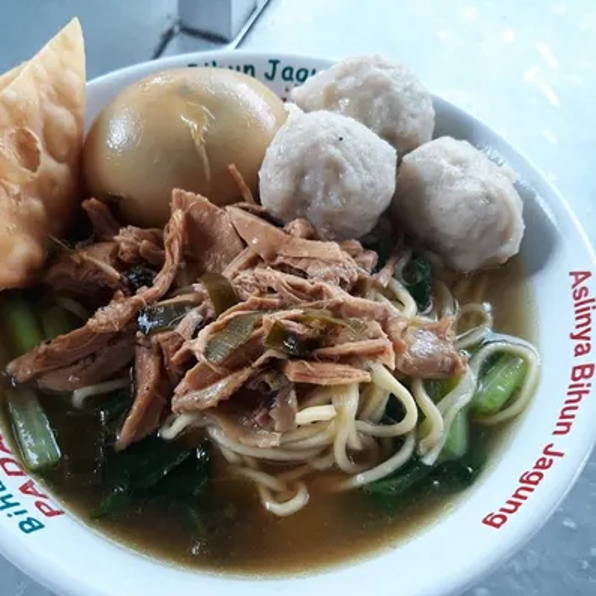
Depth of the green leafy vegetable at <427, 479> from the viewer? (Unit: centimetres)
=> 33
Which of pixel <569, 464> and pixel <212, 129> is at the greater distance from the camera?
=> pixel <212, 129>
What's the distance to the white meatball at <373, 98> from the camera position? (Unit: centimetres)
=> 36
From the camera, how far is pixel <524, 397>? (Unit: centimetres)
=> 34
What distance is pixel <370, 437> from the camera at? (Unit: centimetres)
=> 34
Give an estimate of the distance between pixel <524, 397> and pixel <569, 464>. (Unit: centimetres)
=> 3
